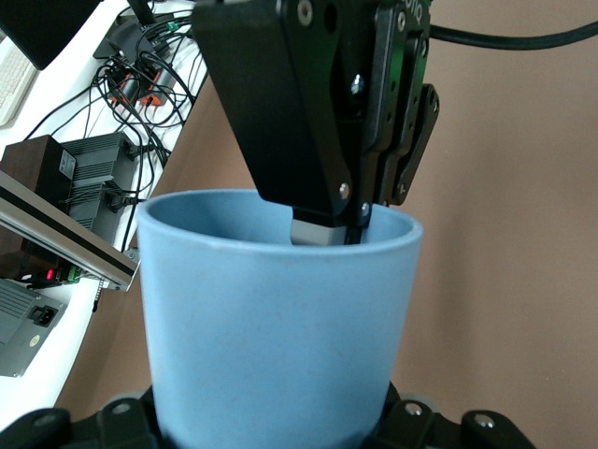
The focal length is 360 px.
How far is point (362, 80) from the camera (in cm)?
11.8
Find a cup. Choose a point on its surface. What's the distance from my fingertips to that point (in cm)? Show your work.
Where the fingertips would meet: pixel (279, 365), depth ≈ 16.4 cm
Cup: pixel (275, 336), depth ≈ 8.2 cm
Forward = object depth − fingertip depth = 8.2 − 16.4 = -8.2 cm
Right of the fingertips ≈ 0.4 cm
Down from the fingertips ≈ -3.8 cm
Distance = √(forward² + right² + down²) = √((-8.2)² + 0.4² + (-3.8)²) = 9.0 cm
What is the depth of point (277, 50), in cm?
8.9
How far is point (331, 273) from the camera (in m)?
0.079
